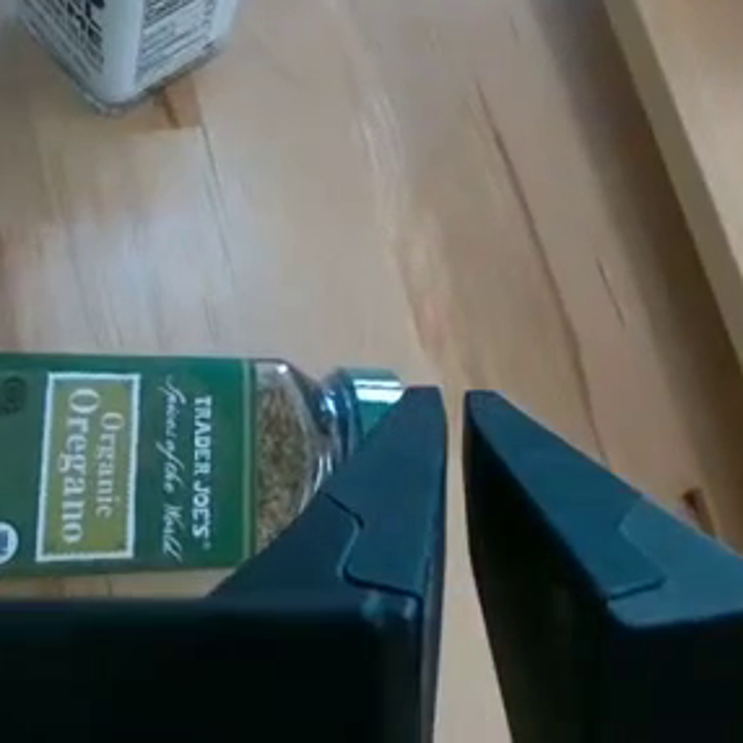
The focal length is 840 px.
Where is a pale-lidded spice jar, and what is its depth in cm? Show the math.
Location: (58, 466)
Edge pixels: (119, 357), (119, 572)
Size in the image = 572 - 357 = 215 px
Real size ≈ 4.1 cm
Distance = focal length · real size / size in the image = 840 · 4.1 / 215 = 16.0 cm
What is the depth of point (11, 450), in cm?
15.5
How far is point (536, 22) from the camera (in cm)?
28.2
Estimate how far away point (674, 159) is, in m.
0.234
